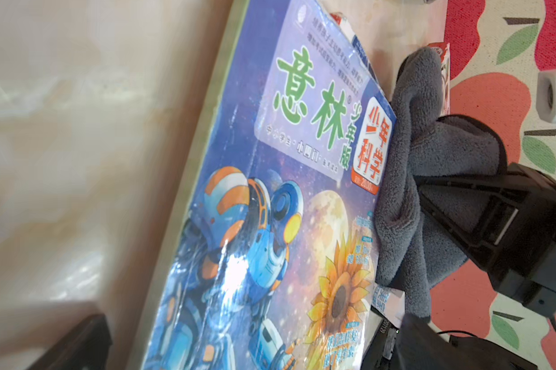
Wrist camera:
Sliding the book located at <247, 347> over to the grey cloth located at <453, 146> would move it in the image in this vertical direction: up.
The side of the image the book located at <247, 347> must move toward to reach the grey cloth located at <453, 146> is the right.
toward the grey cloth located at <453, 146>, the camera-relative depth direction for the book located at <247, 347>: farther
